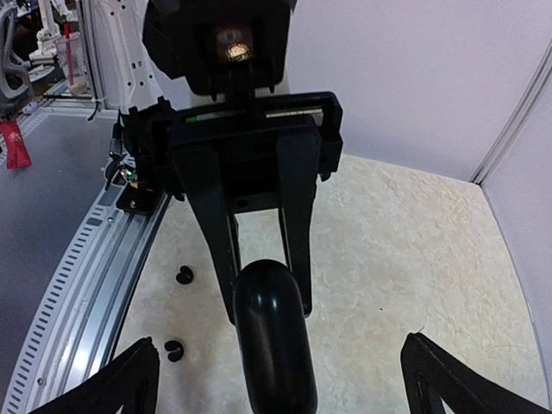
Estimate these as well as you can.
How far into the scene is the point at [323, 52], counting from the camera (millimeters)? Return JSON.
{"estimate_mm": 519}
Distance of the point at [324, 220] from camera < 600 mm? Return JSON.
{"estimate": true}
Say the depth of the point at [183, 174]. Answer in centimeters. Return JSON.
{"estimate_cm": 12.1}
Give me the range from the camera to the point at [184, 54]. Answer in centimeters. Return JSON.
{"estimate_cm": 7.9}
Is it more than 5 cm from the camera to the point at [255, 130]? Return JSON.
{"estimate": true}
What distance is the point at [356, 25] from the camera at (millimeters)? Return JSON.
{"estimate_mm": 470}
